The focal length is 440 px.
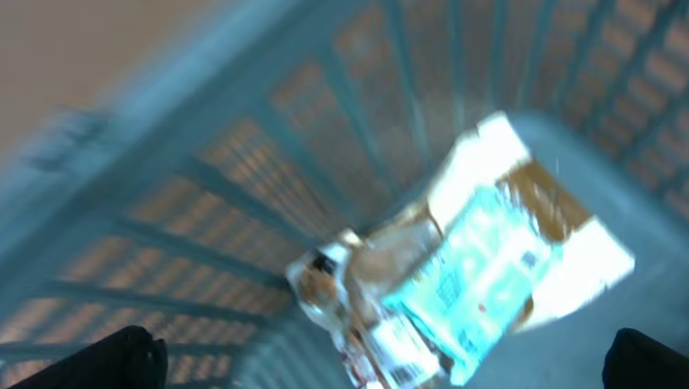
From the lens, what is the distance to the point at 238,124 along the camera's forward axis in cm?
18.6

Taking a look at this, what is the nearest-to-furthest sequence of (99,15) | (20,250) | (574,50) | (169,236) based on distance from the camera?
1. (20,250)
2. (169,236)
3. (574,50)
4. (99,15)

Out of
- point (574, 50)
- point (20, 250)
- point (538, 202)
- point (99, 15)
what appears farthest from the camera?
point (538, 202)

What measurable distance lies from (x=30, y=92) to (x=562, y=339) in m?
0.41

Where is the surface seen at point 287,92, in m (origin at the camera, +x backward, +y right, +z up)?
(-0.192, -0.024, 0.044)

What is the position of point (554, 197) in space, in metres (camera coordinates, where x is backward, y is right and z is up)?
(-0.340, 0.167, -0.002)

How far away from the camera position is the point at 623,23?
0.24 meters

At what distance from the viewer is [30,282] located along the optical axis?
17.3 cm

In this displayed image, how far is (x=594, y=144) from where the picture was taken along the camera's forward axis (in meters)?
0.34

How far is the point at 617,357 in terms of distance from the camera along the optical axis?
0.09 m

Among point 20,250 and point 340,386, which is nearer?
point 20,250

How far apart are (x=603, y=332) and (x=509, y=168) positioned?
140 mm

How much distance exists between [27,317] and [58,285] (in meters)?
0.02

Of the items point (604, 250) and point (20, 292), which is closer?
point (20, 292)

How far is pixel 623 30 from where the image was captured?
244mm

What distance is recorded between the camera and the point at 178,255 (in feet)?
0.72

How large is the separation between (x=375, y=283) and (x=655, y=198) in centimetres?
22.4

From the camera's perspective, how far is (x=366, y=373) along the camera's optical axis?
315mm

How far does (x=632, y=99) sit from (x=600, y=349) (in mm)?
178

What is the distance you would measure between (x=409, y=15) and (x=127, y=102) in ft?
0.42

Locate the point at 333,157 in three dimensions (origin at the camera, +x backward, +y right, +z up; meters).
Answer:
(-0.250, -0.006, 0.021)

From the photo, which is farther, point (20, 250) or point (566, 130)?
point (566, 130)

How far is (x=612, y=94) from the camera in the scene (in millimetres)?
288
